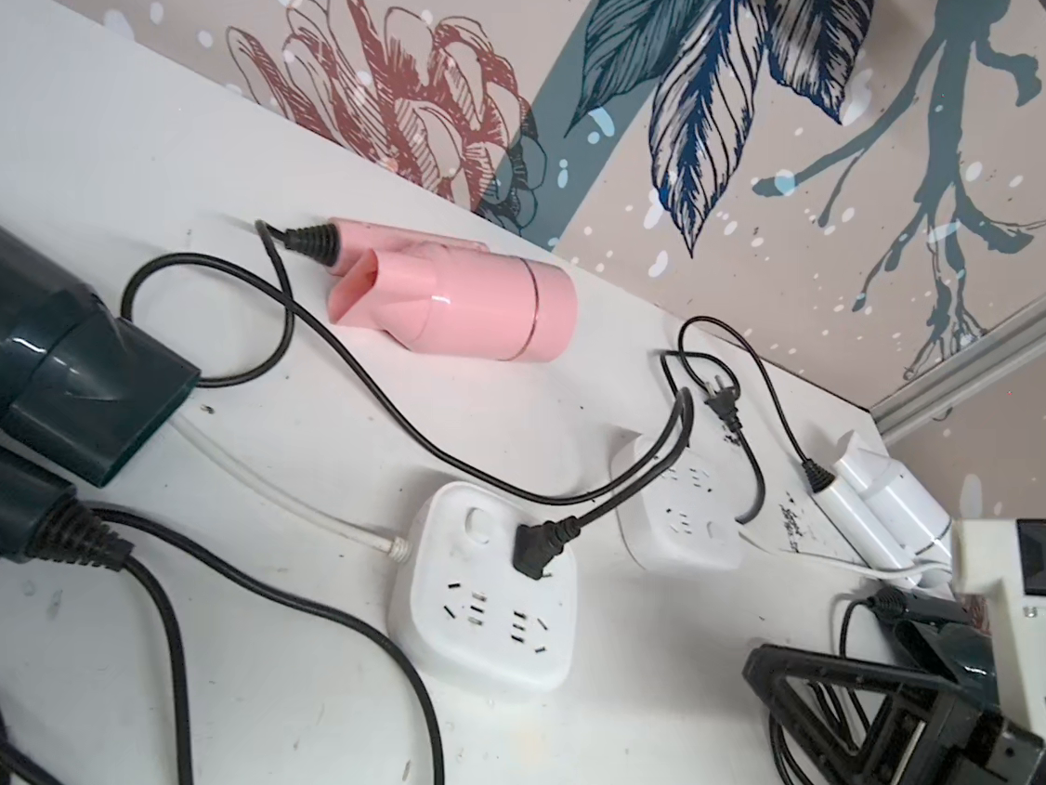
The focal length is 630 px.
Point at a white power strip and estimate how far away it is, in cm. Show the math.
Pixel: (480, 625)
Edges: (463, 685), (519, 508)
Apparent span = √((519 − 463)² + (685 − 508)²) = 186 px
True span ≈ 9.7 cm
Depth = focal length × true span ÷ apparent span = 630 × 9.7 ÷ 186 = 32.9 cm
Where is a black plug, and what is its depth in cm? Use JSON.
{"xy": [542, 540], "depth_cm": 33.6}
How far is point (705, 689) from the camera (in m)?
0.42
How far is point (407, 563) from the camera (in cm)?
31.5
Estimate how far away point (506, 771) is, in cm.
31.4
